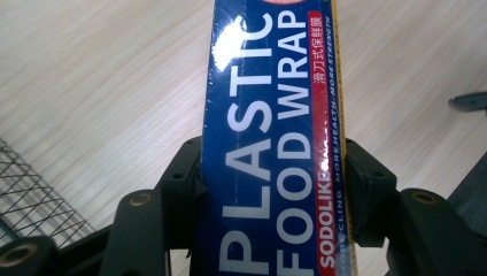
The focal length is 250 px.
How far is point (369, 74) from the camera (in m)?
0.301
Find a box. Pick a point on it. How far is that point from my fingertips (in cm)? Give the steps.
Where the fingertips would meet: pixel (264, 154), depth ≈ 11.4 cm
Box: pixel (272, 231), depth ≈ 7.5 cm
Ahead = object depth - fingertip depth = 7.5 - 11.4 = -3.9 cm
Right of the fingertips ≈ -0.1 cm
Down from the fingertips ≈ 2.1 cm
Distance = sqrt(ahead^2 + right^2 + down^2) = sqrt((-3.9)^2 + (-0.1)^2 + 2.1^2) = 4.4 cm
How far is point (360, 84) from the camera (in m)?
0.298
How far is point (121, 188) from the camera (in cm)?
25.5
